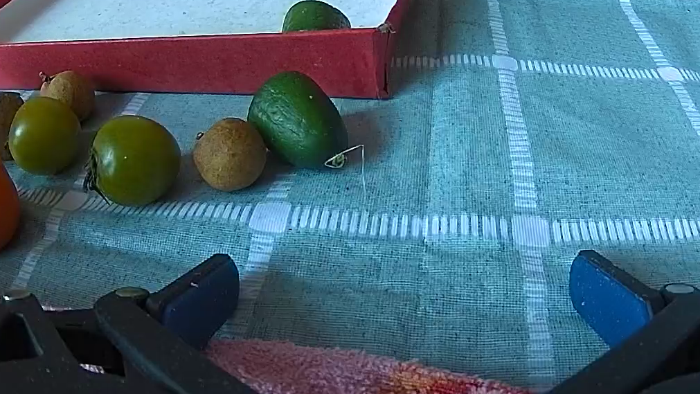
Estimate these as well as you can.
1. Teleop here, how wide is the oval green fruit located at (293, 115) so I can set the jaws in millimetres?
29
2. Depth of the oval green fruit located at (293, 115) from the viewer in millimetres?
184
